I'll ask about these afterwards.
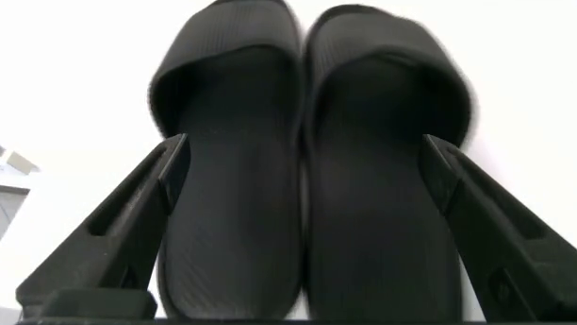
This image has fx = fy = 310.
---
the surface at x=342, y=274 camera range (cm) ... 17
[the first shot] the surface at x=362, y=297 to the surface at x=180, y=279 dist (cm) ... 10
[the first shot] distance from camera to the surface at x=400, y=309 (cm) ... 16
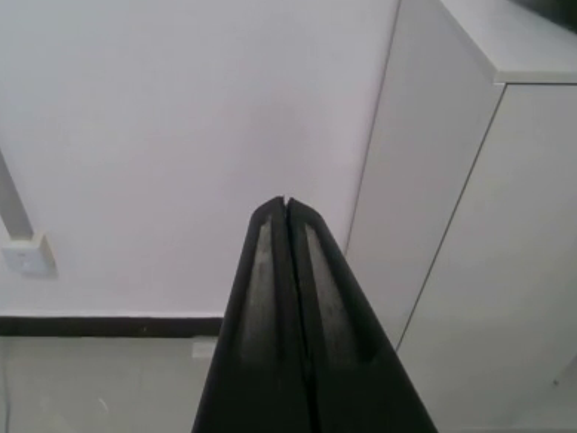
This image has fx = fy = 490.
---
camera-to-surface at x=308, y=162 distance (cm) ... 71
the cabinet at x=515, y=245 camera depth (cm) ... 46
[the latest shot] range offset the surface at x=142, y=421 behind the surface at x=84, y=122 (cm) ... 22
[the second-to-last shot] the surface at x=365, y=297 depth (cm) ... 16
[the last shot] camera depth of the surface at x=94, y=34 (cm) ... 56
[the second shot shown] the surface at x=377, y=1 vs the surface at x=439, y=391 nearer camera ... surface at x=377, y=1
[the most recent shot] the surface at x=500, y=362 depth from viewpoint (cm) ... 62
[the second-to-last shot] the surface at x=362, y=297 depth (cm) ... 16
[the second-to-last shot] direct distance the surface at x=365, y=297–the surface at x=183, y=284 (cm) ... 10
